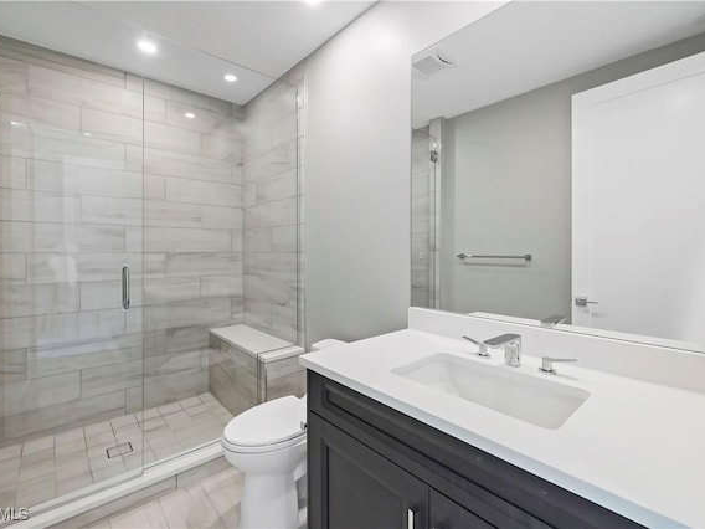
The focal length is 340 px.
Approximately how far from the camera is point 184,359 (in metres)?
2.45

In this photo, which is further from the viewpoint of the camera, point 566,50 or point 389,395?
point 566,50

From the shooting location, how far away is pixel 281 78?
2416 mm

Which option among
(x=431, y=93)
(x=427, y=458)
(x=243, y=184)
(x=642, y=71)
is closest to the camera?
(x=427, y=458)

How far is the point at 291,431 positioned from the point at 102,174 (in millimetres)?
1932

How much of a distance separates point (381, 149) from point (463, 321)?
0.92 m

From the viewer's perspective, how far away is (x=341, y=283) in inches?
76.9

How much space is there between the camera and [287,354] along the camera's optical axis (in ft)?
7.09

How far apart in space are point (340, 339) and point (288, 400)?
437 millimetres

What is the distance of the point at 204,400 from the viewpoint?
96.0 inches

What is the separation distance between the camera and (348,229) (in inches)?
75.2

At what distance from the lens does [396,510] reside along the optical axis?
81 centimetres

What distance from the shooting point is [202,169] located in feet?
8.39

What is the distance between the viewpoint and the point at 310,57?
216cm

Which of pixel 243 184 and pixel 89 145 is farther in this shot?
pixel 243 184

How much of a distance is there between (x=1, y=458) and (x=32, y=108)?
191 centimetres

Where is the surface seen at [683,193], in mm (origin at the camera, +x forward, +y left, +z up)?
(909, -847, 183)

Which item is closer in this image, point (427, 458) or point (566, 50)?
point (427, 458)

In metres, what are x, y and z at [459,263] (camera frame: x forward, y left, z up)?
(1.42, -0.44, 0.00)

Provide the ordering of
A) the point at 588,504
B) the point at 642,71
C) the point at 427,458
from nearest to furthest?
the point at 588,504 → the point at 427,458 → the point at 642,71

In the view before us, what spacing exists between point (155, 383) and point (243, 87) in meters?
2.18

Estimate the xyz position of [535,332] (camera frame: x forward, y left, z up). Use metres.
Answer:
(1.16, -0.61, -0.23)

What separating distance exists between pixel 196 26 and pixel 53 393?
7.58 feet
